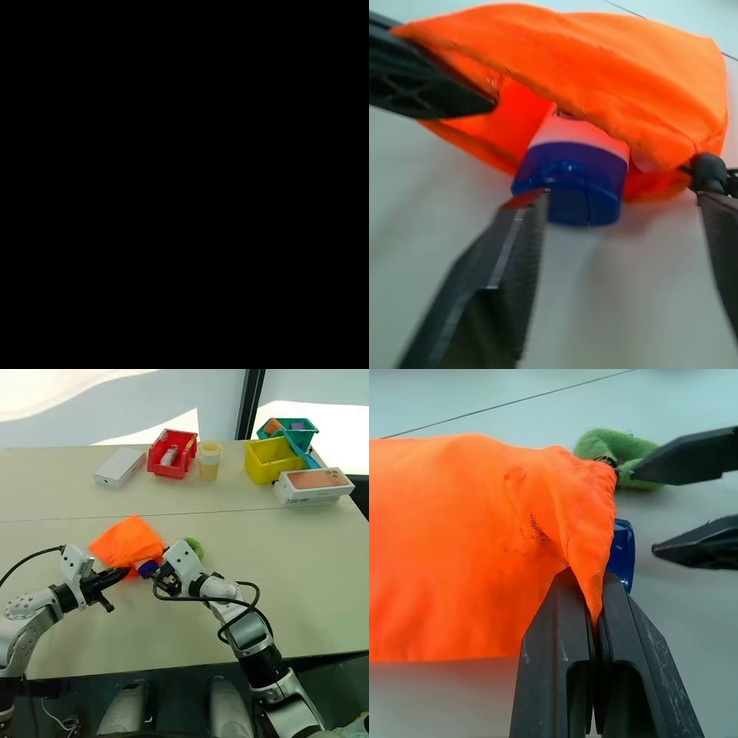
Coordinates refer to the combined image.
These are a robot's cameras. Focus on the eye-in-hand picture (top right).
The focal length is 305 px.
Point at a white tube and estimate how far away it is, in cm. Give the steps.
Position in the image: (572, 178)
Opposite edges: (526, 152), (622, 196)
Size in pixels = √((622 - 526)² + (196 - 152)²) = 106 px
Actual size ≈ 4.5 cm
Distance from the camera = focal length × actual size / size in pixels = 305 × 4.5 / 106 = 12.9 cm
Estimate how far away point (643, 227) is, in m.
0.141
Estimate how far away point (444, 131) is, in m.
0.138
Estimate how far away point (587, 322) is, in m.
0.114
